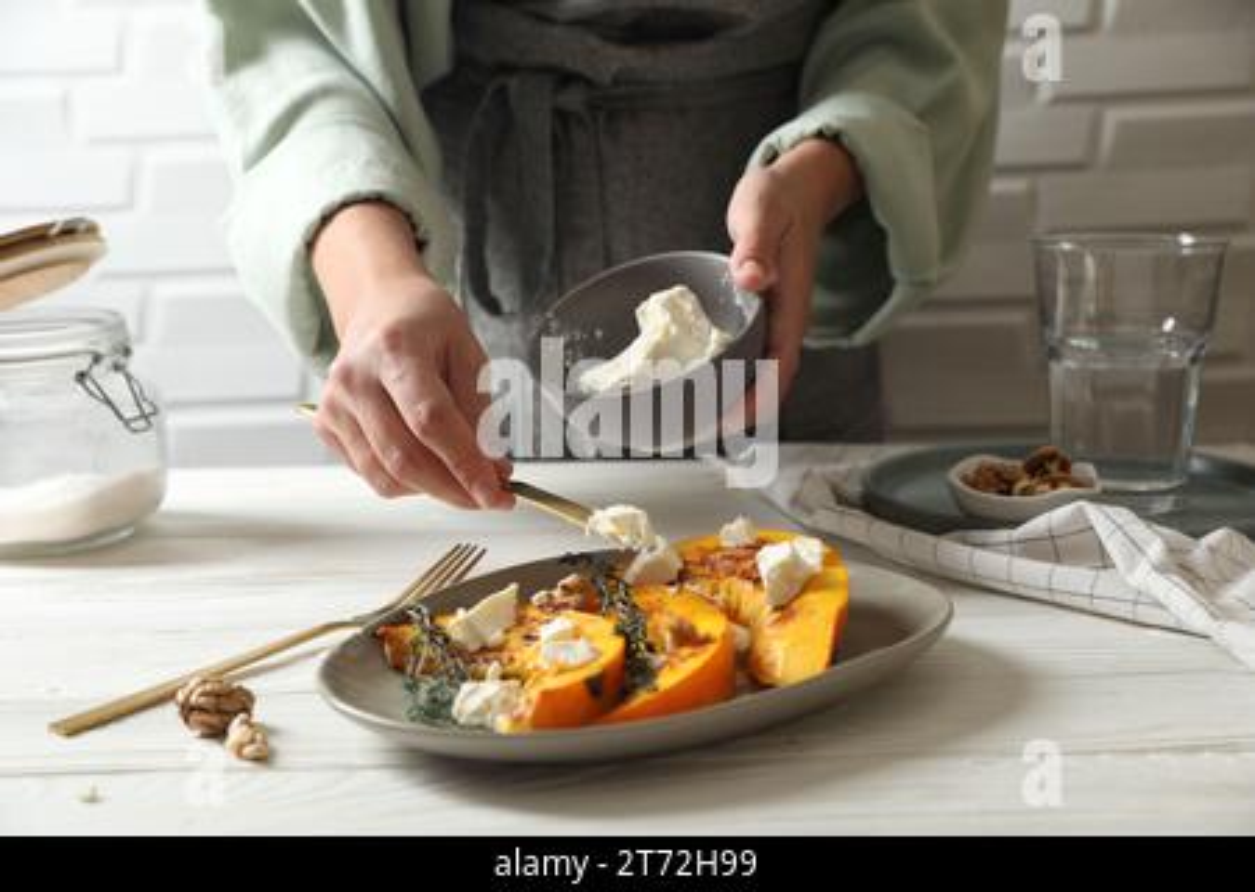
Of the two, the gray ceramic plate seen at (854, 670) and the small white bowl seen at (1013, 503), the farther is the small white bowl.
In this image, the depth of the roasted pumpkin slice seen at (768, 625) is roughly 102 centimeters.
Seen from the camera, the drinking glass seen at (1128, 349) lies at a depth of 127 centimeters.
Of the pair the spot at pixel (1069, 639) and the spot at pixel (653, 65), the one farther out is the spot at pixel (653, 65).
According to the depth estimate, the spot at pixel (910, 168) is 138 centimeters from the camera.
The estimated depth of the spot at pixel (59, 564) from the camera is 125 centimeters.
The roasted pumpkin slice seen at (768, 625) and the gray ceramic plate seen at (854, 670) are 5 centimeters apart.
